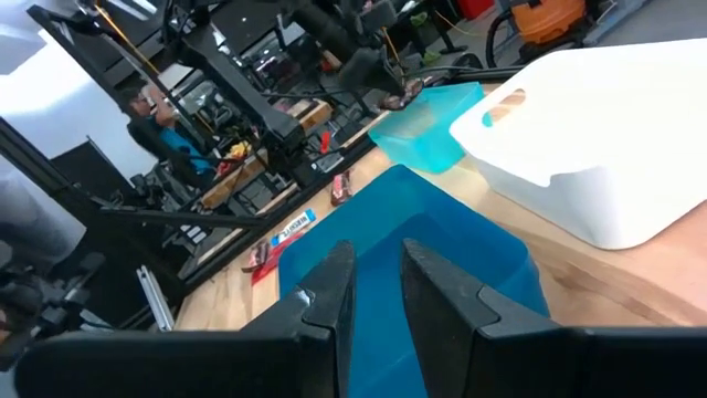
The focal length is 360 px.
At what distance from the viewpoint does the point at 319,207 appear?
675 mm

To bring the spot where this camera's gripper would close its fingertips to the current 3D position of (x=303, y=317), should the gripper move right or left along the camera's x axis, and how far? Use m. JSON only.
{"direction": "left", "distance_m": 0.019}

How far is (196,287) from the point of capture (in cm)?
75.5

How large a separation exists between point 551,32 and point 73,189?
320.6 centimetres

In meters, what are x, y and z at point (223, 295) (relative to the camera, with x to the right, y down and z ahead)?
(-0.225, 0.169, 0.628)

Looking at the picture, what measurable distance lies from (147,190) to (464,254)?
2.179 m

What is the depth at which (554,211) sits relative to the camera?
275 millimetres

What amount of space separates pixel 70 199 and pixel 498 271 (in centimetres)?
73.2

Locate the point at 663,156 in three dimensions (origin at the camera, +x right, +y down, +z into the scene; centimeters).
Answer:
(18.6, -2.6, 21.3)

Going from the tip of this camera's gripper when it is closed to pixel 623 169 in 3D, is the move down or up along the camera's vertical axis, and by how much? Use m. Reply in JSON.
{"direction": "up", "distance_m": 0.036}

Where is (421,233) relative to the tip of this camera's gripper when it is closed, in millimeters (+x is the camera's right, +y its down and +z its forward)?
(68, 21, 300)

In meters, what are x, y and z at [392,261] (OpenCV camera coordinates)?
(0.045, 0.069, 0.401)

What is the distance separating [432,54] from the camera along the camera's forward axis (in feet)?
14.997

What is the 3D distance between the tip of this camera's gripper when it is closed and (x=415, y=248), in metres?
0.014

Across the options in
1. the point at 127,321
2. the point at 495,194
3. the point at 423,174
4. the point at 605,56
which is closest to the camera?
the point at 605,56

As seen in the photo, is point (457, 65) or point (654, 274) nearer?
point (654, 274)

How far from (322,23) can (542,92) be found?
1.025 feet

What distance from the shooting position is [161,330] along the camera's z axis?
25.94 inches

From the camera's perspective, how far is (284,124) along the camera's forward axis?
70.4cm

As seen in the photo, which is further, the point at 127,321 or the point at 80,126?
the point at 80,126

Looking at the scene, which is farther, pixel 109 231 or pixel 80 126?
pixel 80 126

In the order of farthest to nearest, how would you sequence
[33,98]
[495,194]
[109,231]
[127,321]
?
1. [33,98]
2. [127,321]
3. [109,231]
4. [495,194]

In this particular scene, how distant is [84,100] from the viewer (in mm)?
3280

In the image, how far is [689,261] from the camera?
216 mm

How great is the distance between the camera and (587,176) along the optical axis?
0.213 m

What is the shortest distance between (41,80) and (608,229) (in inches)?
170.02

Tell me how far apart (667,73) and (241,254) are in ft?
2.279
